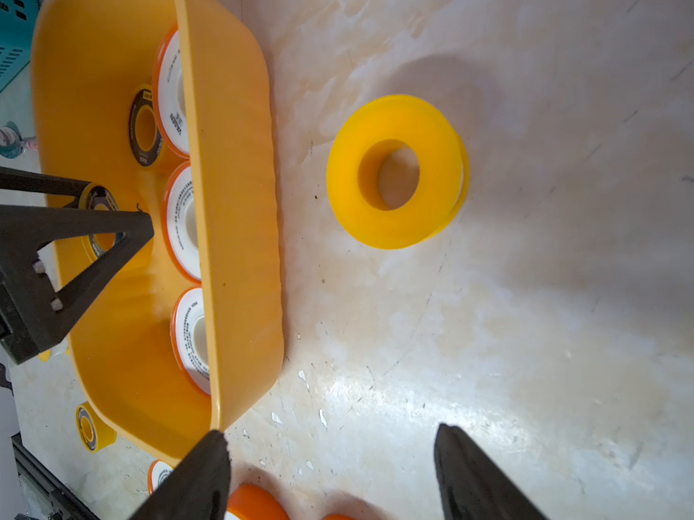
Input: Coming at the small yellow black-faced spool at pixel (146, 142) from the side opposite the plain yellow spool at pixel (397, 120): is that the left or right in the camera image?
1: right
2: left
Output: 2: left
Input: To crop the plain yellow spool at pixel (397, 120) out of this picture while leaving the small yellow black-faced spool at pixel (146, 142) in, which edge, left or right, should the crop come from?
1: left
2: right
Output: 2: right
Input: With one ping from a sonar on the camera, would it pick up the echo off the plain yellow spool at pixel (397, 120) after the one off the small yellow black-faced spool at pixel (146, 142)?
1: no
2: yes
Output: 1: no
